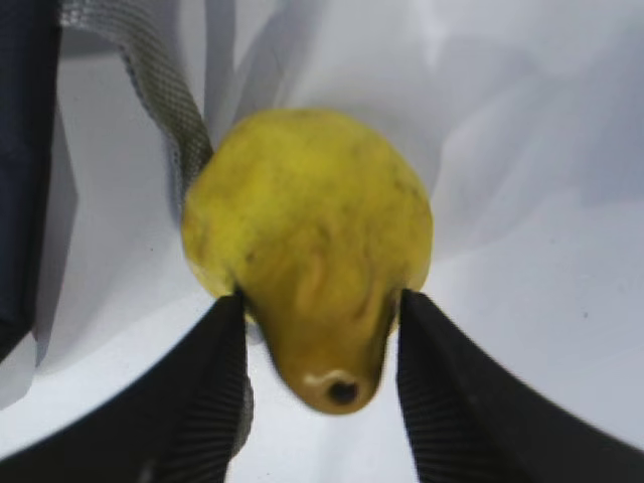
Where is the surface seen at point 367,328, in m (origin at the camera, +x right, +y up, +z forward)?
(0.010, -0.024, 0.111)

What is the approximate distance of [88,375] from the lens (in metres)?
0.23

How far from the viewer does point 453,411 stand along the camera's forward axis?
7.8 cm

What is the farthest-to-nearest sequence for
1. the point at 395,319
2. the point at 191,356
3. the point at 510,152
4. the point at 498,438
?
the point at 510,152 → the point at 395,319 → the point at 191,356 → the point at 498,438

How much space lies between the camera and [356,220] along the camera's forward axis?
12.3 cm

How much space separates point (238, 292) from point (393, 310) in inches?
1.53

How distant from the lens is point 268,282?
116 millimetres

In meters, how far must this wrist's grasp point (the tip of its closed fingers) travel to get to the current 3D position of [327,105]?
0.09

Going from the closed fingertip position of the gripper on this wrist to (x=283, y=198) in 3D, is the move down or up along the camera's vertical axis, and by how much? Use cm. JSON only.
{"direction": "up", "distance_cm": 3.2}

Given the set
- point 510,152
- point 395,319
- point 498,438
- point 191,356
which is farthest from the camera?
point 510,152

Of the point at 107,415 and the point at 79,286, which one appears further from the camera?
the point at 79,286

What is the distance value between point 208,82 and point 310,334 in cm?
10.7

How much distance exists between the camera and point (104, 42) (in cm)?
17.5

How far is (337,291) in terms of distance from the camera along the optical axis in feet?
0.37

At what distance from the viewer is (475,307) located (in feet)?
0.64

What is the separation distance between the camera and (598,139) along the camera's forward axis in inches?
6.65

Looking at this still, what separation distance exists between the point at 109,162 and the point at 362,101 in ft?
0.33

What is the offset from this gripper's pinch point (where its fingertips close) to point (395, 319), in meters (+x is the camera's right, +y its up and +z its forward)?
(0.020, 0.001, 0.005)

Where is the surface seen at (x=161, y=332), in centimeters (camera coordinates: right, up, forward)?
(-7.0, -4.7, 21.4)

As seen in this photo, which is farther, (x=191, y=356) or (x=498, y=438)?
(x=191, y=356)

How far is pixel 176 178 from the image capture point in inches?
7.20

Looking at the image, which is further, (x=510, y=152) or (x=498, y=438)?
(x=510, y=152)

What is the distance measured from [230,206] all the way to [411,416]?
67 millimetres

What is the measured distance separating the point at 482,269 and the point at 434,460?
0.11 meters

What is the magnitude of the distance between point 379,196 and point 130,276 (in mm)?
126

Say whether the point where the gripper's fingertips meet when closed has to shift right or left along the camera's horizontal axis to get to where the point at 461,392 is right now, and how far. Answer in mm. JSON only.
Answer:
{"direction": "right", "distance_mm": 22}

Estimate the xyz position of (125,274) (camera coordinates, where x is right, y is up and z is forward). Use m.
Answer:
(-0.083, -0.021, 0.207)
